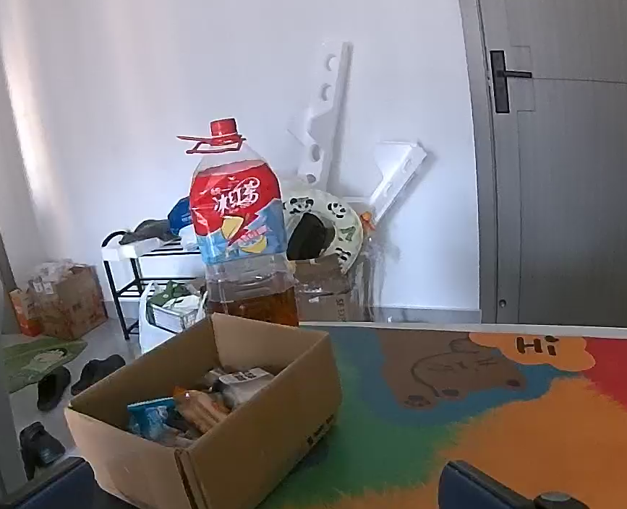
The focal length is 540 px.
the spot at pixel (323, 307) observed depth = 200.7 centimetres
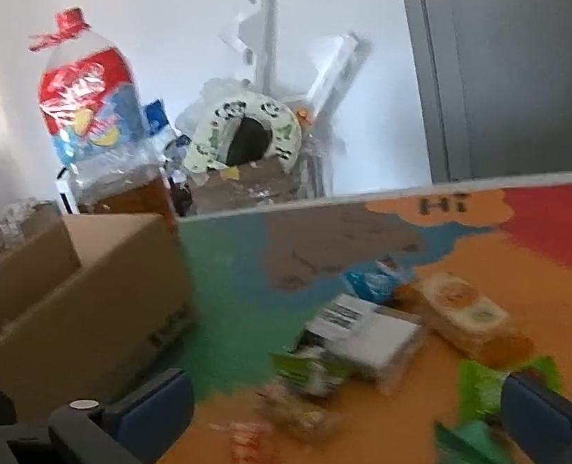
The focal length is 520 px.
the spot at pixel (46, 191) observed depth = 262.6 centimetres
